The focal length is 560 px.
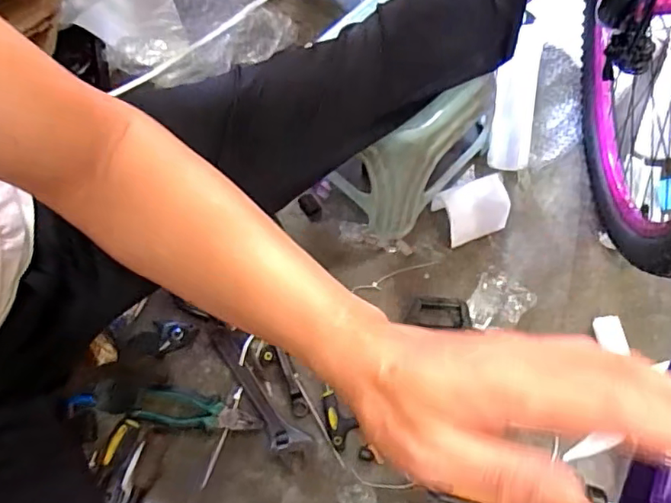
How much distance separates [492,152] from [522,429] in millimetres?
774

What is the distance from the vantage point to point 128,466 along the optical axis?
0.803 m

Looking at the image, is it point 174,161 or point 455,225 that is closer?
point 174,161

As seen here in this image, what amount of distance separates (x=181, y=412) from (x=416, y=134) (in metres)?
0.518

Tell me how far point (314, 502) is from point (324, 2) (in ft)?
2.884

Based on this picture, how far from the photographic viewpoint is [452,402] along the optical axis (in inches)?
9.27

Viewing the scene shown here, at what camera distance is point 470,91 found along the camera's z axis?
752 millimetres

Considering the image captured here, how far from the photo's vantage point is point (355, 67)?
591 mm

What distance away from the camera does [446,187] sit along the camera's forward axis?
0.904 m

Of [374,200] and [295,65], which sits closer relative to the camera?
[295,65]

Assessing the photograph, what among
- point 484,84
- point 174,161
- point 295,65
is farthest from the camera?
point 484,84

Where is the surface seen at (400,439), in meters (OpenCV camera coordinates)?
(0.028, 0.081, 0.240)

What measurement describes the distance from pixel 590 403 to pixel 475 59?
590 millimetres

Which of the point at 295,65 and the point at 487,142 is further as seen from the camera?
the point at 487,142

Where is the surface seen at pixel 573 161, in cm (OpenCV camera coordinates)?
(40.6, -15.4, 94.6)

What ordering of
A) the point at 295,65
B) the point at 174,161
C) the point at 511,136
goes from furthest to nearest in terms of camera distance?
the point at 511,136 → the point at 295,65 → the point at 174,161

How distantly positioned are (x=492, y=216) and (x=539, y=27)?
1.202 ft

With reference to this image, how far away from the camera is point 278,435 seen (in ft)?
2.631

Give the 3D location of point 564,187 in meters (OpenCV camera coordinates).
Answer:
(0.386, -0.107, 0.936)

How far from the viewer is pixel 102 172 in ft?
1.060

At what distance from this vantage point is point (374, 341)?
280 millimetres

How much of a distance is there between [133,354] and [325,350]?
582mm

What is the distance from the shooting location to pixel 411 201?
2.658 ft
